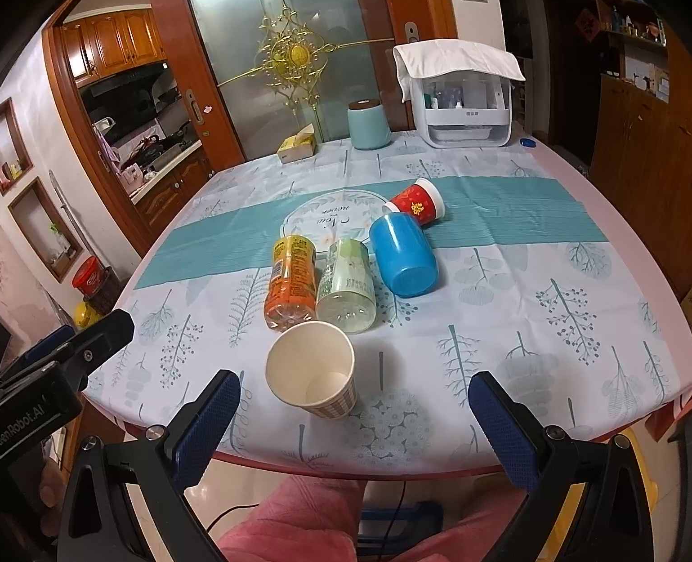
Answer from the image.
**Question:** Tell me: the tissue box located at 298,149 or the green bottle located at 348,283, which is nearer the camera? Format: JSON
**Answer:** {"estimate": "green bottle"}

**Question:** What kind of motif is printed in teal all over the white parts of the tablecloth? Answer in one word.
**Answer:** Plants

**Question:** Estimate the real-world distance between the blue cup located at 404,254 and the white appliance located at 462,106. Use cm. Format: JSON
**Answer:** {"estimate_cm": 67.3}

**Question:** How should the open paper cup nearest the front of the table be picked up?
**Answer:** Grip it gently around the sides so the thin paper doesn't get crushed.

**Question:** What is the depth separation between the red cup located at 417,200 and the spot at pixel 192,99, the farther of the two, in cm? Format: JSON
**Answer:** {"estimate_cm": 45.6}

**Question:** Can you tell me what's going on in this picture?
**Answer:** Cups and bottles are grouped on a cloth-covered dining table in a home, with black gripper arms reaching in from the near edge.

